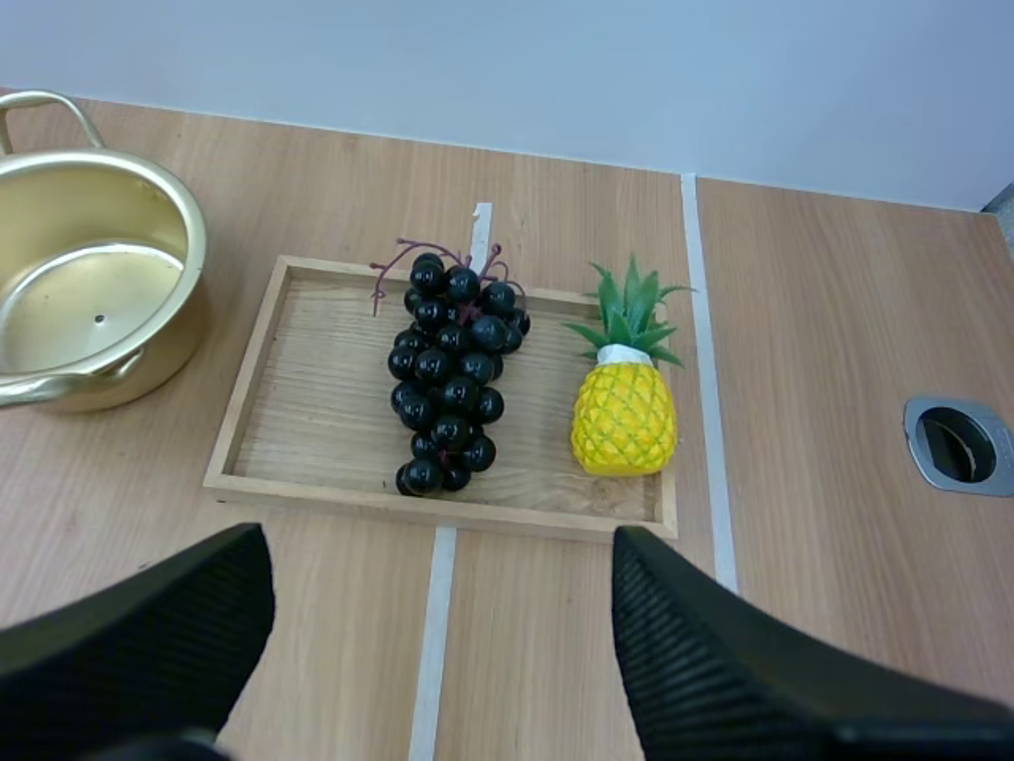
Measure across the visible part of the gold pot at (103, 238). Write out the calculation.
Physical size ≈ 16.3 cm
Opposite edges: (102, 141), (102, 408)
Size in pixels = 408 - 141 = 267 px
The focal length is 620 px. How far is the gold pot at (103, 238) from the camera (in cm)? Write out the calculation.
Distance from the camera = focal length * physical size / size in pixels = 620 * 16.3 / 267 = 37.9 cm
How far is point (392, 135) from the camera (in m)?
0.493
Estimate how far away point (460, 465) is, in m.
0.340
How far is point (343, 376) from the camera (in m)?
0.382
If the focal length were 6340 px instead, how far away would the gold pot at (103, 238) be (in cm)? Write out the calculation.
Distance from the camera = focal length * physical size / size in pixels = 6340 * 16.3 / 267 = 387.0 cm
